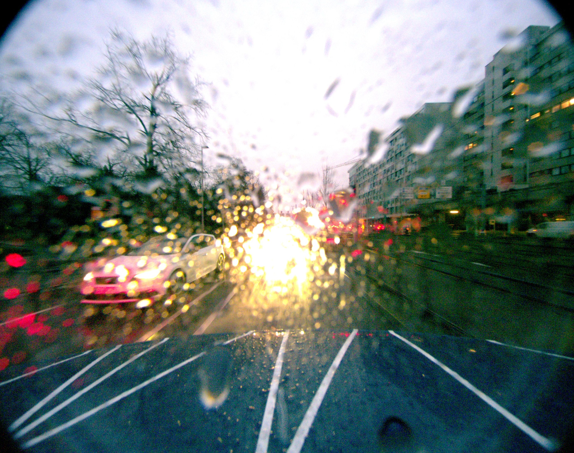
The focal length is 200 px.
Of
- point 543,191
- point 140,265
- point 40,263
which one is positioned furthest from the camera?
point 543,191

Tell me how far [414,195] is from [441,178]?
189 inches

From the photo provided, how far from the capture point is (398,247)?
13.5 metres

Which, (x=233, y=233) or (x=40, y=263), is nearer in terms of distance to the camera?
(x=40, y=263)

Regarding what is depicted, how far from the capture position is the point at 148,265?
455cm

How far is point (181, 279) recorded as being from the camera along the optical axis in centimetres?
486

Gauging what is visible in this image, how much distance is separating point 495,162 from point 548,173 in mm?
8436

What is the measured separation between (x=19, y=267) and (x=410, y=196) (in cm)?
3750

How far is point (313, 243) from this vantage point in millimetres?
16552

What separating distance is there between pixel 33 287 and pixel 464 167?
2942 inches

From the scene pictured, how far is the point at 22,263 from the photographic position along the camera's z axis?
34.0 feet

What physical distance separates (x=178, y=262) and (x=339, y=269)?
523cm

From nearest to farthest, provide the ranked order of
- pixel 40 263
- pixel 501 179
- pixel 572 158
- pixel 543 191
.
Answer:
1. pixel 40 263
2. pixel 543 191
3. pixel 572 158
4. pixel 501 179

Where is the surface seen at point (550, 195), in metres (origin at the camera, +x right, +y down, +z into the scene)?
(33.85, -4.27, 26.05)

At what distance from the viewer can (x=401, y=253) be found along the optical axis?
34.6ft

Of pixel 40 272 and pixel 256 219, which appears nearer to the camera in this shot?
pixel 40 272

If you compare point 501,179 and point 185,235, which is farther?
point 501,179

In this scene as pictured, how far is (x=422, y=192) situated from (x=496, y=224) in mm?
23674

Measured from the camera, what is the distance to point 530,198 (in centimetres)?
2807

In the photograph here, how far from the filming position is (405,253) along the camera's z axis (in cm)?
1053

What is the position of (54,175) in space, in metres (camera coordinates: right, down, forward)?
(-35.93, -8.15, 31.05)

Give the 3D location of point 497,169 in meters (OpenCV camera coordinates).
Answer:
(44.48, -12.45, 42.73)

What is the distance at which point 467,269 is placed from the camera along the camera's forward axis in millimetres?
6958
